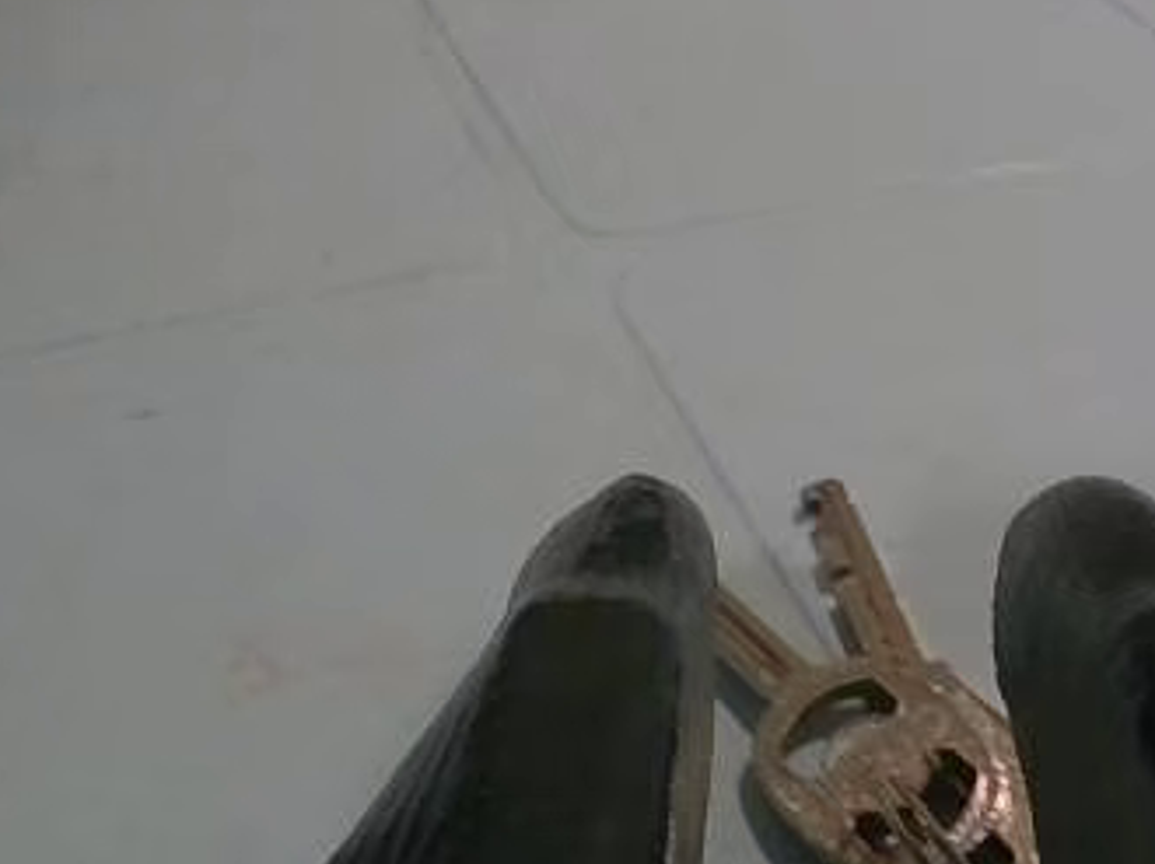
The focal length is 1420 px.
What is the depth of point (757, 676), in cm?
13.6
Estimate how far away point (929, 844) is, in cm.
12.2
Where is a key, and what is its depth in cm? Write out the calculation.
Position in the image: (880, 757)
Opposite edges: (788, 820), (973, 693)
Apparent span = sqrt((973 - 788)**2 + (820 - 693)**2) = 224 px
Real span ~ 2.1 cm
Distance from the camera = focal length * real span / apparent span = 1420 * 2.1 / 224 = 13.3 cm
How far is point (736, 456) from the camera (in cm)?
16.0
